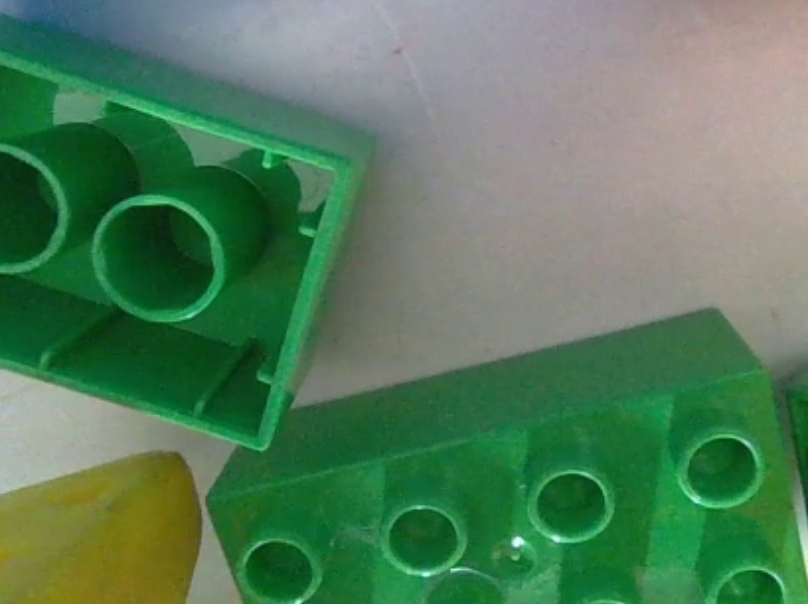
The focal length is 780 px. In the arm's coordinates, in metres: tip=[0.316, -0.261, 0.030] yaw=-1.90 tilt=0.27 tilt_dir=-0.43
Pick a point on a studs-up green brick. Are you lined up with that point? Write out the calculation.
Studs-up green brick: at (512, 510)
Going straight down, the gripper lands at: (505, 490)
Error right in the image ≈ 0.000 m
Error up in the image ≈ 0.003 m
Image right, in the arm's axes = (cos(yaw), sin(yaw)) = (cos(-1.90), sin(-1.90)) = (-0.323, -0.946)
Image up, in the arm's axes = (-sin(yaw), cos(yaw)) = (0.946, -0.323)
Move = error right × image right + error up × image up = 0.000 × (-0.323, -0.946) + 0.003 × (0.946, -0.323) = (0.003, -0.001) m
New position = tip + move = (0.316, -0.261) + (0.003, -0.001) = (0.319, -0.262) m
Length of the move = √(0.003² + (-0.001)²) = 0.003 m
Lined up (within 0.02 m)? 0.003 < 0.02, so yes
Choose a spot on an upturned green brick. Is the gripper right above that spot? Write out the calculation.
Upturned green brick: at (97, 233)
Going straight down, the gripper lands at: (505, 490)
Error right in the image ≈ -0.039 m
Error up in the image ≈ 0.035 m
Image right, in the arm's axes = (cos(yaw), sin(yaw)) = (cos(-1.90), sin(-1.90)) = (-0.323, -0.946)
Image up, in the arm's axes = (-sin(yaw), cos(yaw)) = (0.946, -0.323)
Move = error right × image right + error up × image up = -0.039 × (-0.323, -0.946) + 0.035 × (0.946, -0.323) = (0.046, 0.026) m
New position = tip + move = (0.316, -0.261) + (0.046, 0.026) = (0.362, -0.235) m
Length of the move = √(0.046² + 0.026²) = 0.053 m
Lined up (within 0.02 m)? 0.053 ≥ 0.02, so no
